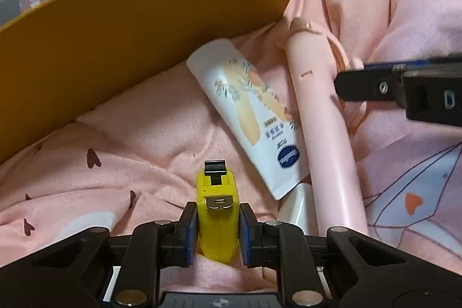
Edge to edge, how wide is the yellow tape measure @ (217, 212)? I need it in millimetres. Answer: Approximately 18 mm.
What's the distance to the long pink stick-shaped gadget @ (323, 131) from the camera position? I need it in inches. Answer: Approximately 6.7 in.
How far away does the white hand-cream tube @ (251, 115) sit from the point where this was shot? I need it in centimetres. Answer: Approximately 19.5 cm.
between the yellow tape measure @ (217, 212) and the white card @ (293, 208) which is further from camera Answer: The white card.
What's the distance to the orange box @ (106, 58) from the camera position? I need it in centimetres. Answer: Approximately 17.3 cm.
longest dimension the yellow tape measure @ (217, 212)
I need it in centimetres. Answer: Approximately 5.2 cm.
